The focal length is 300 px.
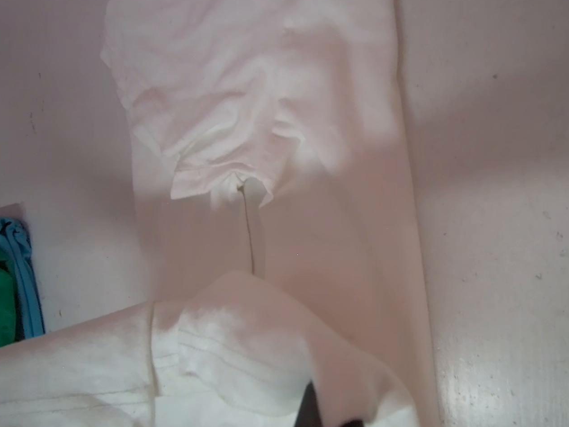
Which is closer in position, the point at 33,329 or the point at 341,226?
the point at 341,226

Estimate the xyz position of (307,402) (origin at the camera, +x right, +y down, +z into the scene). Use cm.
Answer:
(0.7, 4.8, 8.0)

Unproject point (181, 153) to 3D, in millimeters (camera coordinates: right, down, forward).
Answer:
(-84, -46, 268)

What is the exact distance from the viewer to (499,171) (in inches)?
5.94

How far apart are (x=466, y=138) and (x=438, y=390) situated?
0.471 feet

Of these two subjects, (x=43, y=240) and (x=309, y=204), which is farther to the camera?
(x=43, y=240)

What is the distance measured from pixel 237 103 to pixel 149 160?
0.104 meters

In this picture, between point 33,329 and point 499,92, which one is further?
point 33,329

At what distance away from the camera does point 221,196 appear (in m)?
0.248

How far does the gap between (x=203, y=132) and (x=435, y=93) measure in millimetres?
173

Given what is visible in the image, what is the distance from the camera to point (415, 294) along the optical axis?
177mm

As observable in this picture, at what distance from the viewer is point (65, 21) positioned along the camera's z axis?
1.105 ft

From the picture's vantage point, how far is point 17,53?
386mm

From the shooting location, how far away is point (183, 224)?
271mm

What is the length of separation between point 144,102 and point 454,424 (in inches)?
13.04

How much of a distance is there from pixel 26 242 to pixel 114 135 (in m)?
0.194

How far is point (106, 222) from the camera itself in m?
0.327

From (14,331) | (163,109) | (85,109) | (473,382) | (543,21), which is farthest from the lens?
(14,331)

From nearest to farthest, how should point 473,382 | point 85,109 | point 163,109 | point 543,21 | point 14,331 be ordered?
point 543,21, point 473,382, point 163,109, point 85,109, point 14,331

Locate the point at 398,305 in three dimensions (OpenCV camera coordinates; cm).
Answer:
(7.3, 5.5, 18.3)

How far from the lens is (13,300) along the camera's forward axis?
0.383 meters

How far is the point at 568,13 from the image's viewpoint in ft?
0.436

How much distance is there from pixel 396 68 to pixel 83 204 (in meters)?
0.327
